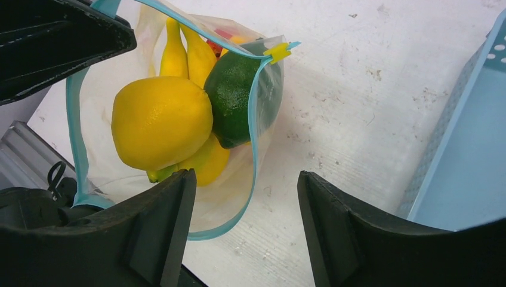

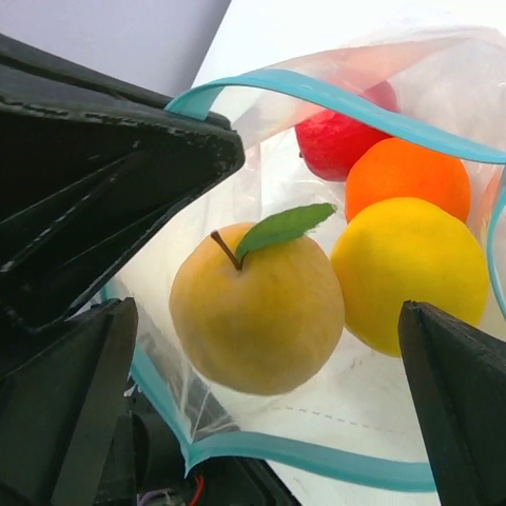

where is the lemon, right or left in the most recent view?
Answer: Right.
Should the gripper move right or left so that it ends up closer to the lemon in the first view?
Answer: Left.
